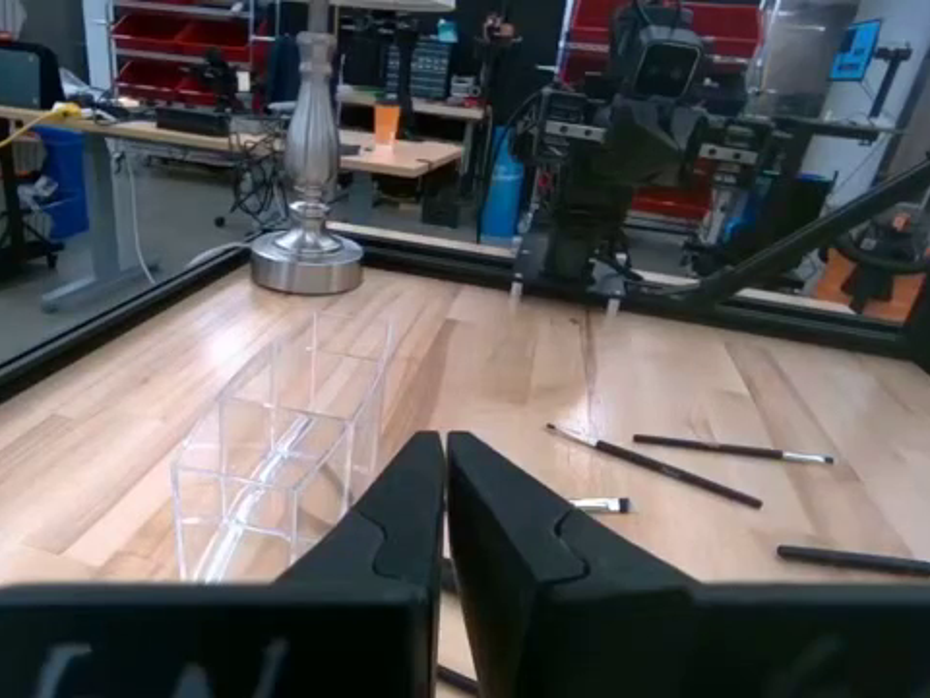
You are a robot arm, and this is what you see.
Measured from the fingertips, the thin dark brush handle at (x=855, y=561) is 35.1 centimetres away.
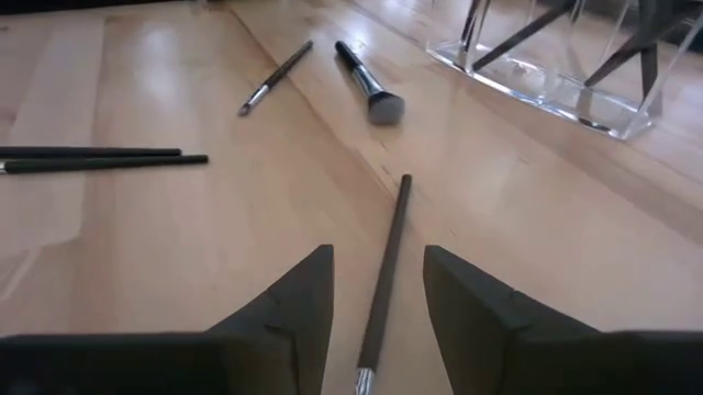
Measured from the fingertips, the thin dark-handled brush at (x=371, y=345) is 3.8 centimetres away.
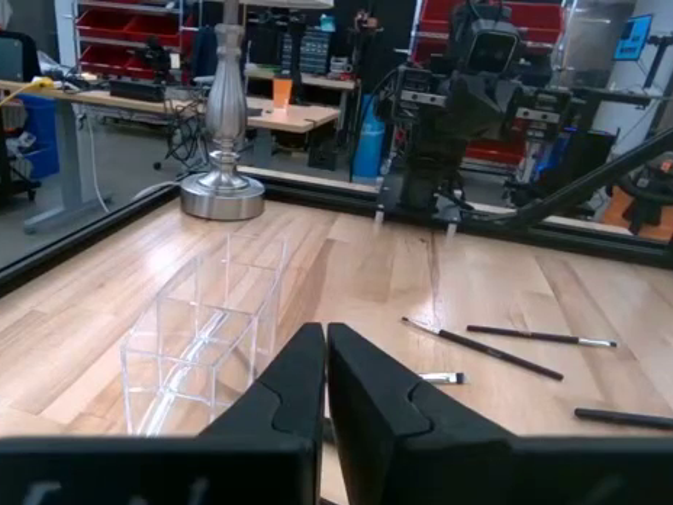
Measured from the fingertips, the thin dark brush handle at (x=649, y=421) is 36.1 centimetres away.
